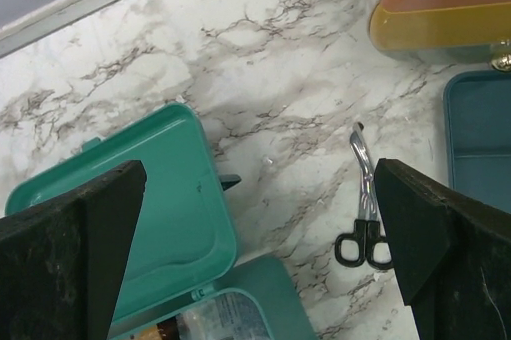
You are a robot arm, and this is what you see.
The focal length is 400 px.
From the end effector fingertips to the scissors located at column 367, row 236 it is 0.281 m.
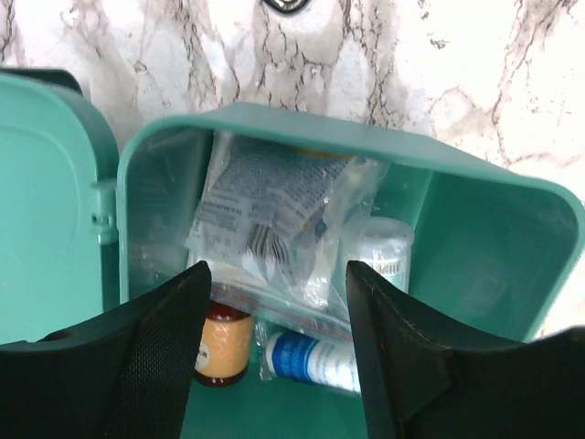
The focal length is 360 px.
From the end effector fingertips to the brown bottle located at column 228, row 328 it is 0.104 m.
